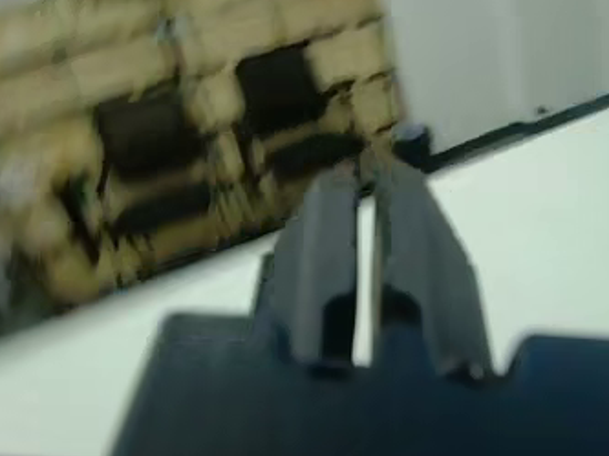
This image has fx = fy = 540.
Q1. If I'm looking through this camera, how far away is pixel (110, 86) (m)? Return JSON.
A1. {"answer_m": 2.591}

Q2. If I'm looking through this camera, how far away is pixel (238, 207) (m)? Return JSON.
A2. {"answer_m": 2.481}

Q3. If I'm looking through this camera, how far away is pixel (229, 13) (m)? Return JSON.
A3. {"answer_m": 2.572}

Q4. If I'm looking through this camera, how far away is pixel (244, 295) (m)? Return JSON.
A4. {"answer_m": 0.572}

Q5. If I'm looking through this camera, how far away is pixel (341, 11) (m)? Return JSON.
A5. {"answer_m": 2.634}

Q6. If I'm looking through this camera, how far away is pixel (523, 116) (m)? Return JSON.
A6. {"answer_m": 2.838}

